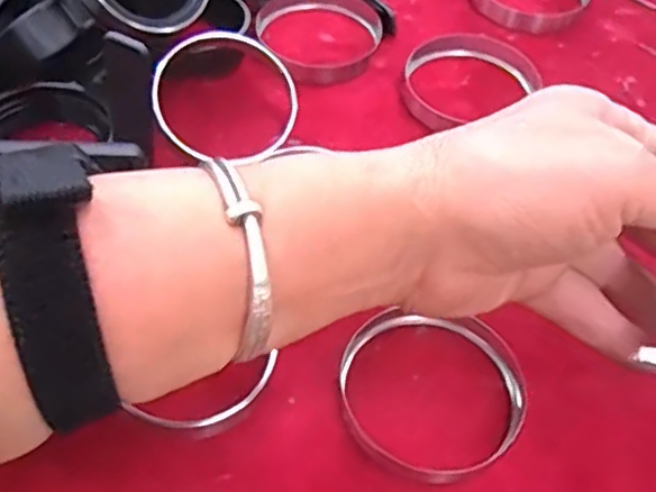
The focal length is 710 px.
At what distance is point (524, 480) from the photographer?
10.56 inches

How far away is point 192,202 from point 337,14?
11.07 inches

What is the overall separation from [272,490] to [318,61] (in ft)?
0.80

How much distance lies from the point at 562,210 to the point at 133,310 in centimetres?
11.3

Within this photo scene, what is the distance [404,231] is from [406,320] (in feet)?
0.37

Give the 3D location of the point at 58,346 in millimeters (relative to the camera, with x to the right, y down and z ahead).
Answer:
(-74, 28, 191)

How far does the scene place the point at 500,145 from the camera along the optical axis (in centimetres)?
19.9

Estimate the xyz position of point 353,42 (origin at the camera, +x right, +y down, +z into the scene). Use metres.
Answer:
(0.014, -0.117, 0.418)

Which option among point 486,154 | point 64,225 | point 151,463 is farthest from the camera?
point 151,463

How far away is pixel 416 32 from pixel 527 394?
0.779 ft

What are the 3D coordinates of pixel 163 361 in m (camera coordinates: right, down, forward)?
(-0.044, 0.031, 0.185)

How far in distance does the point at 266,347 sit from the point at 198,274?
0.121ft

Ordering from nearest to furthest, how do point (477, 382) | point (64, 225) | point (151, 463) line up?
point (64, 225), point (151, 463), point (477, 382)

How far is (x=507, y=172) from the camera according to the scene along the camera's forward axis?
19.2cm

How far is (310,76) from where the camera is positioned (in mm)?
401

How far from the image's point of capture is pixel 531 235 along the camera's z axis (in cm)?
19.5

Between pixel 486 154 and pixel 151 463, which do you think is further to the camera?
pixel 151 463

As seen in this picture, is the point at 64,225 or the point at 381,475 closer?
the point at 64,225

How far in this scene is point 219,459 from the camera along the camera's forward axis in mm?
265

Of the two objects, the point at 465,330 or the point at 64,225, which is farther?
the point at 465,330

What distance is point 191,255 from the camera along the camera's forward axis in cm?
17.6

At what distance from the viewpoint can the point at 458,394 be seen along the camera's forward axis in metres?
0.29

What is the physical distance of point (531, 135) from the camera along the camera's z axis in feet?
0.66
